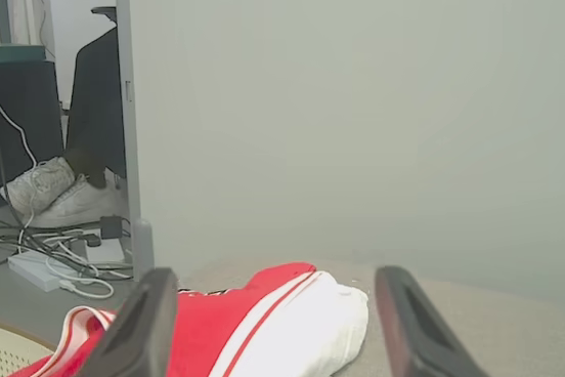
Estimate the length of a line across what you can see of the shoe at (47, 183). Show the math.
Real size ≈ 21.3 cm
Edge pixels: (12, 205), (70, 169)
Size in the image = sqrt((70 - 12)^2 + (205 - 169)^2) = 68 px
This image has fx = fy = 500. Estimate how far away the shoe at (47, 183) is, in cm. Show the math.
Distance from the camera = focal length * real size / size in the image = 500 * 21.3 / 68 = 156.6 cm
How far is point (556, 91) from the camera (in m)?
0.690
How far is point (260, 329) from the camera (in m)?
0.352
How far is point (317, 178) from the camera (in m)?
0.856
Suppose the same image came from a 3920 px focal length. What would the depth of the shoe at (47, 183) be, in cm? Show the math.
Distance from the camera = focal length * real size / size in the image = 3920 * 21.3 / 68 = 1227.9 cm
